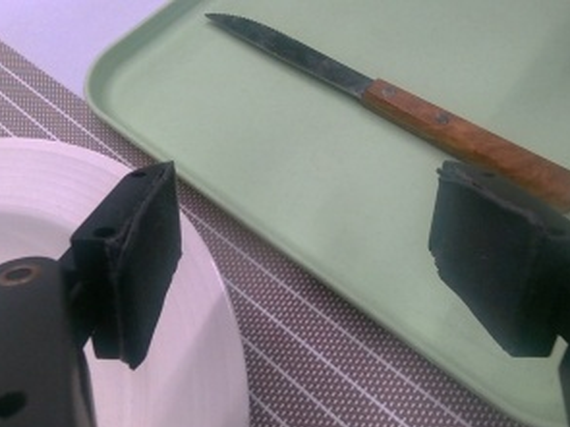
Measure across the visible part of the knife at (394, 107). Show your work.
Real span ≈ 1.4 cm
Endpoints: (388, 119), (403, 90)
Span in pixels = √((403 - 388)² + (119 - 90)²) = 33 px
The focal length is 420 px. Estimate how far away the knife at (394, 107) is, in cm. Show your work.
Distance = focal length × real span / span in pixels = 420 × 1.4 / 33 = 17.8 cm
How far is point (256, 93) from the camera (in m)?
0.208
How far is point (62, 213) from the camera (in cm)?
15.3
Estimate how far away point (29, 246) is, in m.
0.160
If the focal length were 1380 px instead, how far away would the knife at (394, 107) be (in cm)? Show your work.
Distance = focal length × real span / span in pixels = 1380 × 1.4 / 33 = 58.5 cm
